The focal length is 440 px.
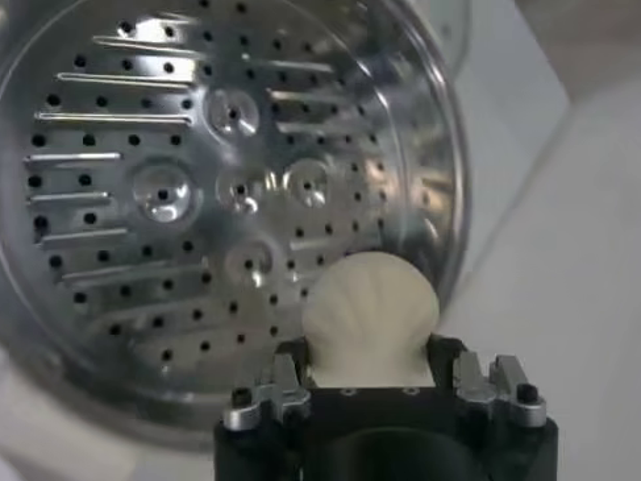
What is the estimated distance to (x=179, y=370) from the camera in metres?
0.287

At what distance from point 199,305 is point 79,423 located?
0.318 ft

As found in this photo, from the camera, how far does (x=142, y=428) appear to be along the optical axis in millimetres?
222

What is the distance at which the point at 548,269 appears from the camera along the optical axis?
527mm

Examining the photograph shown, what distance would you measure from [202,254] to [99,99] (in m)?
0.111

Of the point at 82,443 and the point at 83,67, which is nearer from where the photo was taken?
the point at 82,443

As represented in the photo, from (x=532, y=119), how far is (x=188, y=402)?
0.631 metres

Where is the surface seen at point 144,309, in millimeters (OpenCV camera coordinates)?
(-110, 43, 278)

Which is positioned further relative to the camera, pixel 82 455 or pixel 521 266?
pixel 521 266

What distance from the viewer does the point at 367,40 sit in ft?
1.044

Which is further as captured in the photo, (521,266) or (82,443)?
(521,266)

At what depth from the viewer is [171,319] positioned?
0.285 metres

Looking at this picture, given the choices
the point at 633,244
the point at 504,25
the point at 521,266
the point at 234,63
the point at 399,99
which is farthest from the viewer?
the point at 504,25

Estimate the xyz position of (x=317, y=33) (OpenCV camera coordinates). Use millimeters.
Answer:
(-1, -158, 334)

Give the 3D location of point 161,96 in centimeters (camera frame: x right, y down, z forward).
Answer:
(-10.1, -9.1, 28.4)

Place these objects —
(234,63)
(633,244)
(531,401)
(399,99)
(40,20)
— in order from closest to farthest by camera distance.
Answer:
(531,401)
(40,20)
(234,63)
(399,99)
(633,244)

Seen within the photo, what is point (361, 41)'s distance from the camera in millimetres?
325

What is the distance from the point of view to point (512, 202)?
2.083ft

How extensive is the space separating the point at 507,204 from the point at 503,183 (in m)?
0.032

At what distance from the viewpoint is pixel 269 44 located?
318 mm

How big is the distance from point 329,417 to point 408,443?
0.031 meters

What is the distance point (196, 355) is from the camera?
292 millimetres

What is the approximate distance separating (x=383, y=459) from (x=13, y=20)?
10.60 inches
